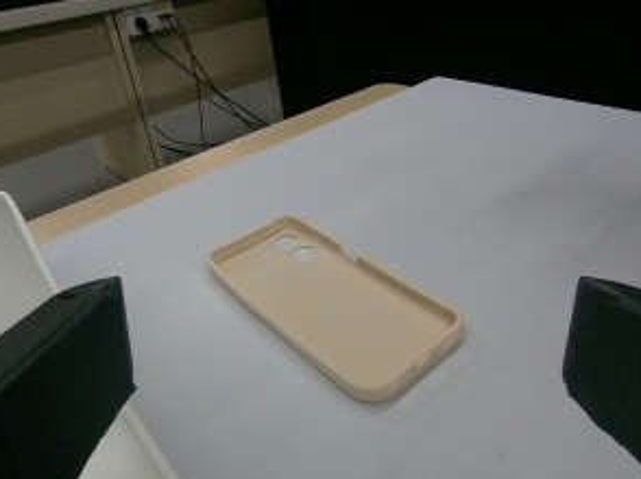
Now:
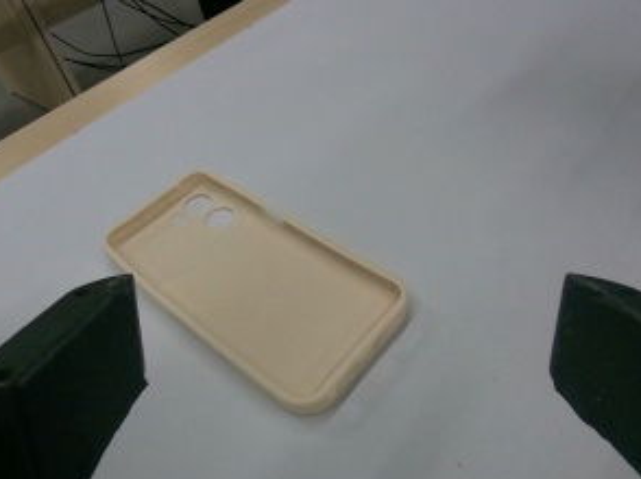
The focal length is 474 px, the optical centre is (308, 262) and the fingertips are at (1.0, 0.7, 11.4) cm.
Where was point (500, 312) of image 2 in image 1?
[542, 345]
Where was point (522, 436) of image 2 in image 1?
[558, 441]
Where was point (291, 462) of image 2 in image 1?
[353, 437]
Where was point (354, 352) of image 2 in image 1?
[413, 358]
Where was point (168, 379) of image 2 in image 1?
[251, 365]
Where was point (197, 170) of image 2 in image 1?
[287, 215]
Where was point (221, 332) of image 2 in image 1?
[299, 334]
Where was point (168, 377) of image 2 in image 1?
[251, 363]
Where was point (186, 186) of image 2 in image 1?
[277, 226]
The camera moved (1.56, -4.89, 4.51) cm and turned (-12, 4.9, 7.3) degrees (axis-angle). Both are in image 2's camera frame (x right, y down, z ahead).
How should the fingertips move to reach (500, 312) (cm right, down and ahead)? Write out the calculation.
Same point in image 1: (542, 345)
Lens distortion: small
With the camera's turn undone = (542, 345) rotated by (12, -4.9, -7.3) degrees = (494, 217)
Disparity in y = 217 - 312 = -95 px
Pixels from centre = 217 - 262 = -45 px
Depth = (focal length × move down - pixels from centre × move ahead) / disparity = (474 × (-4.89) - (-45) × 4.51) / (-95) = (-2317.86 - (-202.95)) / (-95) = -2114.91 / (-95) = 22.3 cm
Right of the camera = (x - centre x) × depth / focal length = (500 - 308) × 22.3 / 474 = 9.0 cm
Down from the camera = (y - centre y) × depth / focal length = (312 - 262) × 22.3 / 474 = 2.4 cm
From the fingertips = (right, down, depth) - fingertips = (9.0, 2.4, 22.3) - (1.0, 0.7, 11.4) = (8.0, 1.7, 10.9) cm
Between the fingers? no
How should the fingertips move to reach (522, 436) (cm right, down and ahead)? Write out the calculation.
Same point in image 1: (558, 441)
Lens distortion: small
With the camera's turn undone = (558, 441) rotated by (12, -4.9, -7.3) degrees = (511, 303)
Disparity in y = 303 - 436 = -133 px
Pixels from centre = 303 - 262 = 41 px
Depth = (focal length × move down - pixels from centre × move ahead) / disparity = (474 × (-4.89) - 41 × 4.51) / (-133) = (-2317.86 - 184.91) / (-133) = -2502.77 / (-133) = 18.8 cm
Right of the camera = (x - centre x) × depth / focal length = (522 - 308) × 18.8 / 474 = 8.5 cm
Down from the camera = (y - centre y) × depth / focal length = (436 - 262) × 18.8 / 474 = 6.9 cm
From the fingertips = (right, down, depth) - fingertips = (8.5, 6.9, 18.8) - (1.0, 0.7, 11.4) = (7.5, 6.2, 7.4) cm
Between the fingers? no
